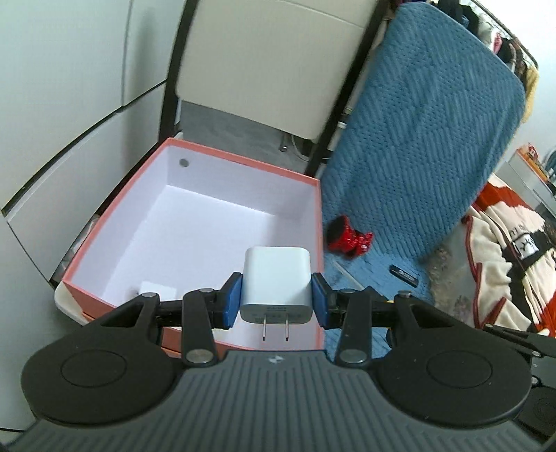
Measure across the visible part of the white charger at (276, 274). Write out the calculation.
True size: about 4.6 cm
Opposite edges: (276, 323), (277, 246)
Apparent size = sqrt((277 - 276)^2 + (323 - 246)^2) = 77 px
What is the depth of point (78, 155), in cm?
38.9
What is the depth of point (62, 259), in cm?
41.8
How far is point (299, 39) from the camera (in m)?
0.36
